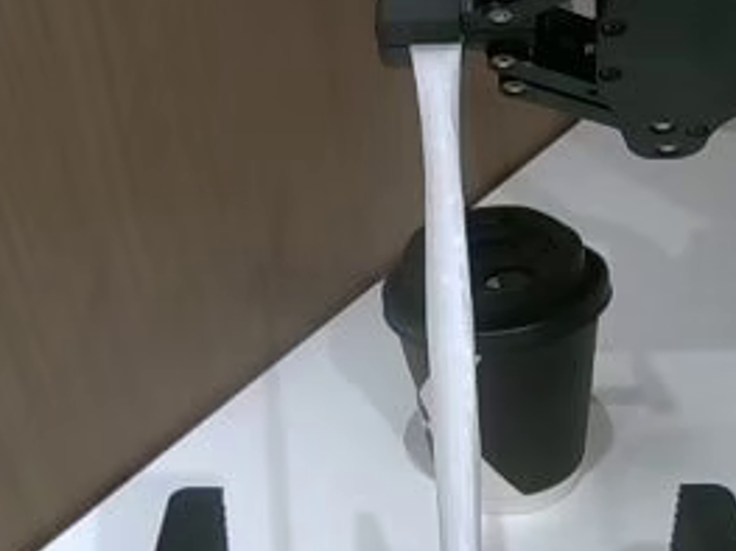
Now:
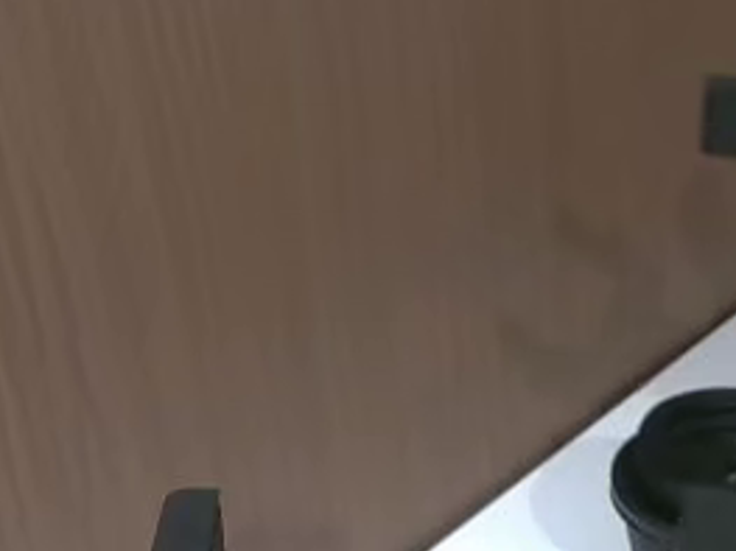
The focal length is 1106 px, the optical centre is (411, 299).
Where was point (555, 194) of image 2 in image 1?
[328, 49]
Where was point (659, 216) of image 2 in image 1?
hidden
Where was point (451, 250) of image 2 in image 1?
[226, 104]
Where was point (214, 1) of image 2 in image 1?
out of view
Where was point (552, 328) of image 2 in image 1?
[337, 182]
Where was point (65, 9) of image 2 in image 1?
out of view
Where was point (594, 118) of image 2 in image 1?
out of view
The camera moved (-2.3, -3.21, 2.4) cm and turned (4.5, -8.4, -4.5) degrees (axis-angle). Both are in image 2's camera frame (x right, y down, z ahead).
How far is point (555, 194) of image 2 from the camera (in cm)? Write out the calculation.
Same point in image 1: (328, 49)
Lens distortion: small
Without the rotation = (328, 49) rotated by (-4.5, 8.4, 4.5) degrees = (507, 139)
Disparity in y = 139 - 194 = -55 px
Pixels from centre = 139 - 299 = -160 px
Depth = (focal length × move down - pixels from centre × move ahead) / disparity = (1106 × (-3.21) - (-160) × 2.4) / (-55) = (-3550.26 - (-384)) / (-55) = -3166.26 / (-55) = 57.6 cm
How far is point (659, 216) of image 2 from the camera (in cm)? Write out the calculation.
Same point in image 1: hidden, so can't triangulate
Estimated depth ≈ 65.6 cm
